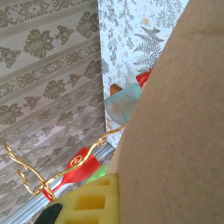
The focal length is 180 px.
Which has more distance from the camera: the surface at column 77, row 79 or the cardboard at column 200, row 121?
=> The surface at column 77, row 79
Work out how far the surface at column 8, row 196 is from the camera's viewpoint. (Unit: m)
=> 0.656 m
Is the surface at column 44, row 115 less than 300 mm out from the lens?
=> No
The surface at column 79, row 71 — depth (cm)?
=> 54.3 cm
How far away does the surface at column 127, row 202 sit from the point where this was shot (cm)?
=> 6.2 cm
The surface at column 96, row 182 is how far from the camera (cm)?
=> 7.9 cm
